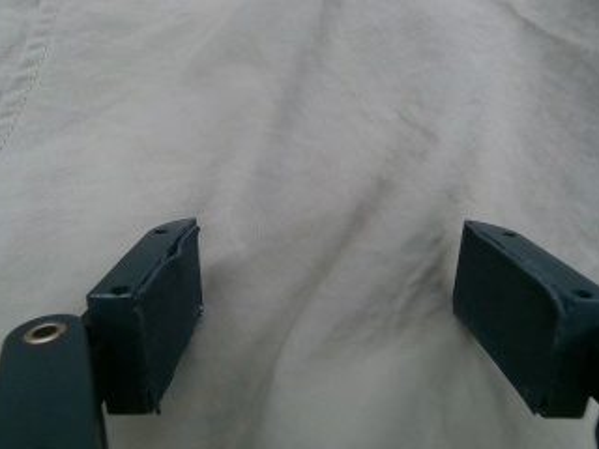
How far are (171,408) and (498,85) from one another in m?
0.147

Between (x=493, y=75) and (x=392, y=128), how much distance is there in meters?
0.048

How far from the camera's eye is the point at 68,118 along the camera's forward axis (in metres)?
0.137

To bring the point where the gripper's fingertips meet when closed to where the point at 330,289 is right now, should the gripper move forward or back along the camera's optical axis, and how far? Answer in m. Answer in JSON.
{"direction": "back", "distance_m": 0.018}

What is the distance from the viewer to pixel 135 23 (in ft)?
0.535

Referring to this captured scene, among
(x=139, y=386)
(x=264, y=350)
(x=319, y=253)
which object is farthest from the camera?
(x=319, y=253)

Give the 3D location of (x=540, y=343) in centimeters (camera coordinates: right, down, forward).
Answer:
(4.1, 2.0, 7.0)

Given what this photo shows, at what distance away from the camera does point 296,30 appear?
0.531 ft

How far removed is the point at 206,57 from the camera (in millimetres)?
153

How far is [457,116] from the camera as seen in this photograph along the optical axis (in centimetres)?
13.9

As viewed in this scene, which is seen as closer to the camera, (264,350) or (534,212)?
(264,350)

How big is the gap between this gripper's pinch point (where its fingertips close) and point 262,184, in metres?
0.029

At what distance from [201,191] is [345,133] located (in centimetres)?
5.1

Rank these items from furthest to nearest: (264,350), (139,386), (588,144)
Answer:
(588,144)
(264,350)
(139,386)

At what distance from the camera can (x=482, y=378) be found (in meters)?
0.087

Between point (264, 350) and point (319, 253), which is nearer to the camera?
point (264, 350)

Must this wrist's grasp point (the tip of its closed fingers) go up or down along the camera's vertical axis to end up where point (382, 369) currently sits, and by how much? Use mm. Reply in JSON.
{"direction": "down", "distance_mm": 24}

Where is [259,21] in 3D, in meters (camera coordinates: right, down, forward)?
(-0.016, -0.083, 0.165)

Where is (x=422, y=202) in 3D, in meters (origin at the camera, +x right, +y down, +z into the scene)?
(0.035, -0.006, 0.119)

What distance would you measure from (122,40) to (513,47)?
0.152m

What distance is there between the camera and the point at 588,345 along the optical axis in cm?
6.6

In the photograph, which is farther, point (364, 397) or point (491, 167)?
point (491, 167)

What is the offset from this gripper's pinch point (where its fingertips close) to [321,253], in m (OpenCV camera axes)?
(-0.001, 0.001, 0.000)

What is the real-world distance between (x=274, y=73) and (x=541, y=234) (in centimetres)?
10.2

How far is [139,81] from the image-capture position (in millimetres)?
146

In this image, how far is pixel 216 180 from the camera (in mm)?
125

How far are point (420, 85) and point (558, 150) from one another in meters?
0.050
